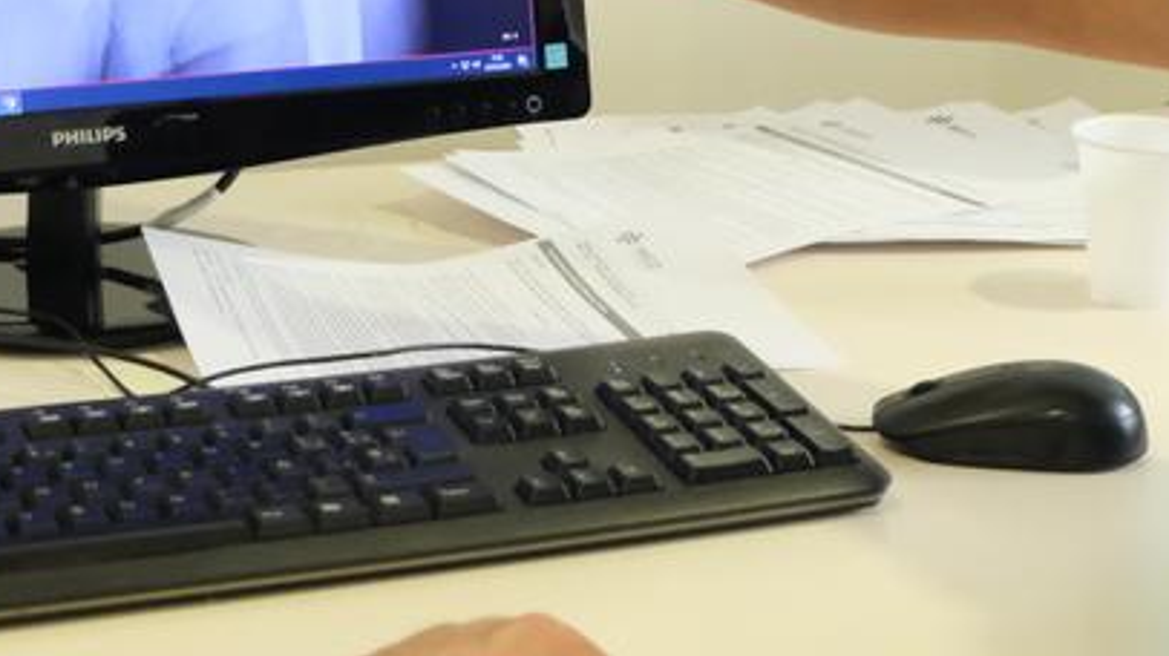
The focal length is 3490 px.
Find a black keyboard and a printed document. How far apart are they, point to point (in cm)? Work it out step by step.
Black keyboard: at (246, 490), depth ~ 122.3 cm
Printed document: at (462, 303), depth ~ 146.1 cm
Gap in the image plane ~ 9.1 cm
Depth gap = 146.1 - 122.3 = 23.8 cm
Straight-line distance = sqrt(gap in the image plane**2 + depth gap**2) = sqrt(9.1**2 + 23.8**2) = 25.5 cm
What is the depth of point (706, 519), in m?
1.228
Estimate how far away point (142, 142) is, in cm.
147.7
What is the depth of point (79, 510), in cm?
120.1
